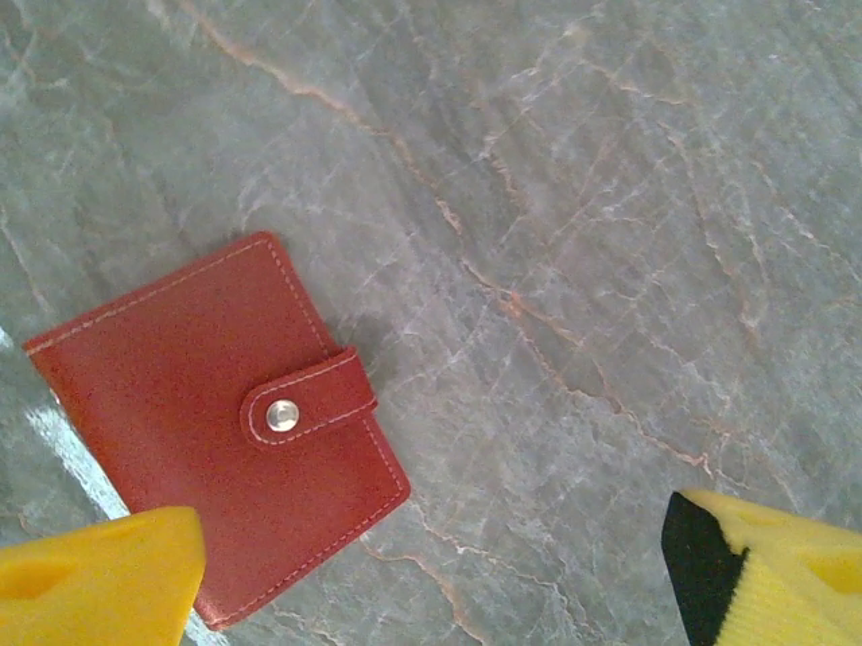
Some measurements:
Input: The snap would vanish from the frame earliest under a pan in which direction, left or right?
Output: Right
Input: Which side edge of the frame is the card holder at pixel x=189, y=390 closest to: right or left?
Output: Left
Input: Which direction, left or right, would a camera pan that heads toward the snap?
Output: Left
